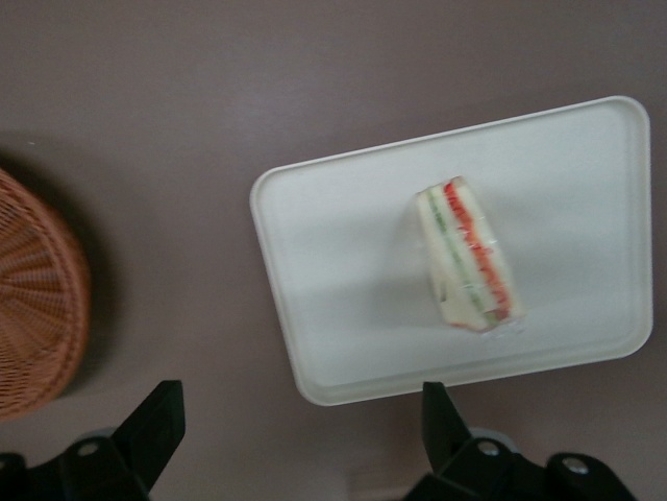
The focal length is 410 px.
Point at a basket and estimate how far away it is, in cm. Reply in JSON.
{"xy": [31, 291], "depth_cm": 42.2}
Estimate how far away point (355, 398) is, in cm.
45.4
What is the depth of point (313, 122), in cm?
38.6
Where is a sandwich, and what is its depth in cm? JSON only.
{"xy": [468, 257], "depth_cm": 34.7}
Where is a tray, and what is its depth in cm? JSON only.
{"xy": [345, 261], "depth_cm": 41.9}
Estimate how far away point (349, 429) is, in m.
0.471
